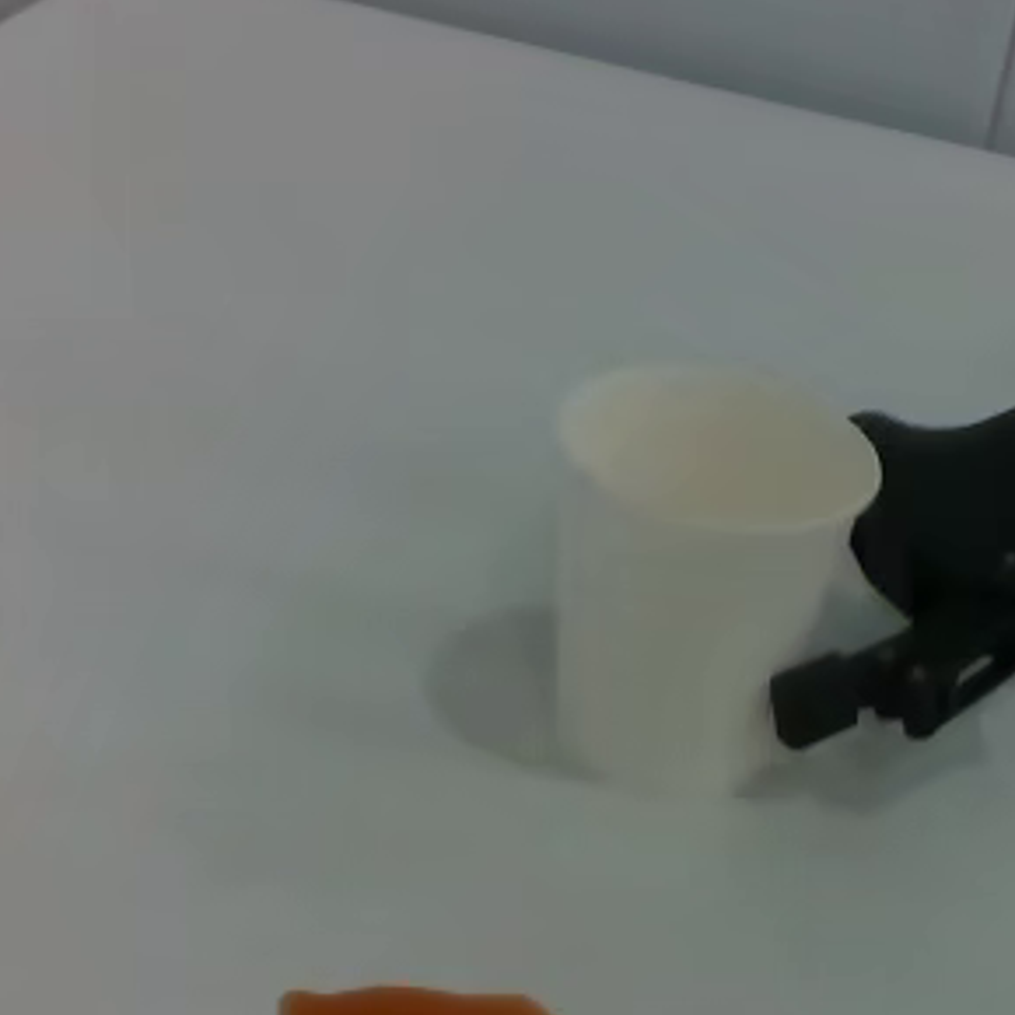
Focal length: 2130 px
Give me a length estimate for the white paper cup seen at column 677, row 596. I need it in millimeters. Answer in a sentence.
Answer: The length of the white paper cup seen at column 677, row 596 is about 98 millimeters.
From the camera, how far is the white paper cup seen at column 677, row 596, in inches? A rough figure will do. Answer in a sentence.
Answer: From the viewpoint of this photo, the white paper cup seen at column 677, row 596 is 18 inches away.
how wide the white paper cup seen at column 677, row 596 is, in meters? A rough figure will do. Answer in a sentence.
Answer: Width-wise, the white paper cup seen at column 677, row 596 comes in at 0.06 meters.
